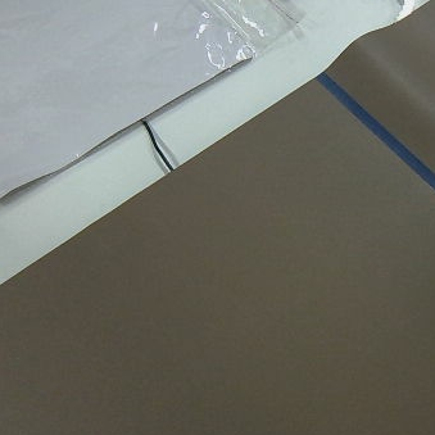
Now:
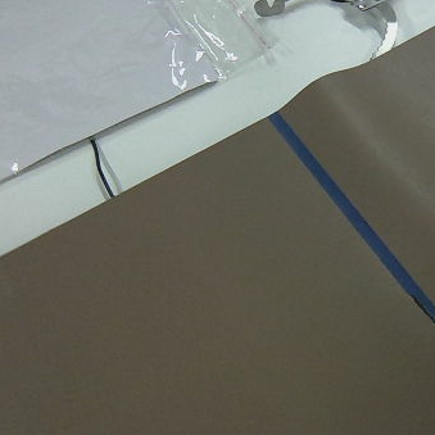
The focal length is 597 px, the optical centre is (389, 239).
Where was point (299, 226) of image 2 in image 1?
[361, 170]
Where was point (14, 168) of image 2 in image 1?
[77, 154]
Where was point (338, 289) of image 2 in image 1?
[404, 220]
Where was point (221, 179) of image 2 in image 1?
[283, 135]
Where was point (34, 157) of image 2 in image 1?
[92, 142]
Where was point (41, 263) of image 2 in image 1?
[132, 224]
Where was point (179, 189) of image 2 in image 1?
[246, 148]
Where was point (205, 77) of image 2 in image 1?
[242, 54]
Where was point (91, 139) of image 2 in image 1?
[143, 121]
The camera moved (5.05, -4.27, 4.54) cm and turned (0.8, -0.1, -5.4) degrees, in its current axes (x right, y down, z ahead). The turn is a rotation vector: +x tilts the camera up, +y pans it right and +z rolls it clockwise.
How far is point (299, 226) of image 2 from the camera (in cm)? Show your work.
Same point in image 1: (361, 170)
Lens distortion: small
Corrected for the turn = (361, 170) rotated by (-0.8, 0.1, 5.4) degrees = (368, 176)
Disparity in x = 368 - 299 = 69 px
Pixels from centre = 368 - 389 = -21 px
Depth = (focal length * move right - pixels from centre * move ahead) / disparity = (597 * 5.05 - (-21) * 4.54) / 69 = (3014.85 - (-95.34)) / 69 = 3110.19 / 69 = 45.1 cm
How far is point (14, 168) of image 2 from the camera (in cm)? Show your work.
Same point in image 1: (77, 154)
Lens distortion: small
Corrected for the turn = (77, 154) rotated by (-0.8, 0.1, 5.4) degrees = (88, 134)
Disparity in x = 88 - 14 = 74 px
Pixels from centre = 88 - 389 = -301 px
Depth = (focal length * move right - pixels from centre * move ahead) / disparity = (597 * 5.05 - (-301) * 4.54) / 74 = (3014.85 - (-1366.54)) / 74 = 4381.39 / 74 = 59.2 cm
